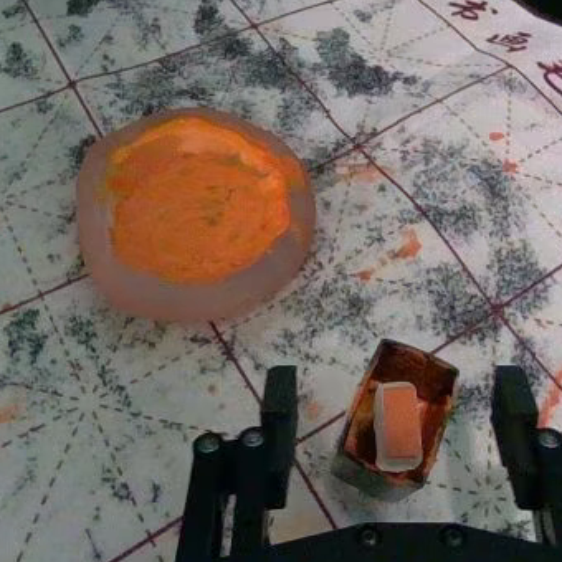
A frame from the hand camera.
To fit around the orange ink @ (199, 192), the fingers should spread 7.6 centimeters.
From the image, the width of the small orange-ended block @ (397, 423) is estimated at 1.2 centimeters.
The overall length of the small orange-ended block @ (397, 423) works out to 2.3 centimeters.
